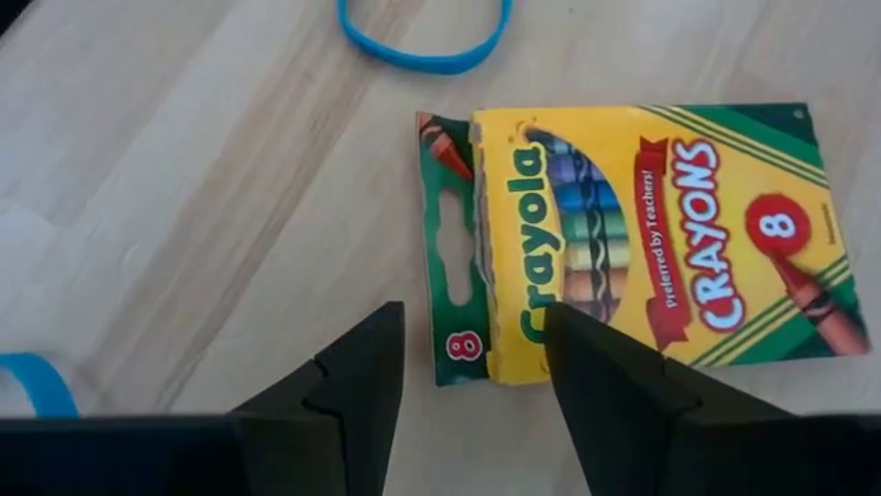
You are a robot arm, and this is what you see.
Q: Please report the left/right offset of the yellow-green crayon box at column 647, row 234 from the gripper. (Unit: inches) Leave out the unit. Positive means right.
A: 1.8
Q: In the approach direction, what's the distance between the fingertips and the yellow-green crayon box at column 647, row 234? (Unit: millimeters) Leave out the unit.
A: 16
